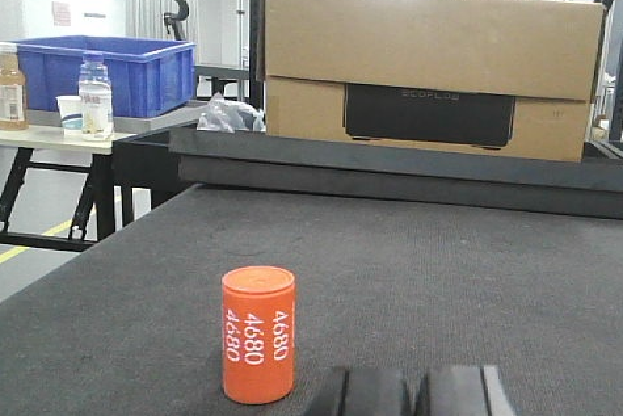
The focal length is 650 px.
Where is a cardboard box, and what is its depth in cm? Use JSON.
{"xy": [430, 63], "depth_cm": 88.6}
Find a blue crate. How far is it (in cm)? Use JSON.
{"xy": [144, 80], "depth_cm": 148.9}
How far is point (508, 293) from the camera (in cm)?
62.2
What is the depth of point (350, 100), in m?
0.908
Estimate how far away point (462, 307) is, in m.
0.583
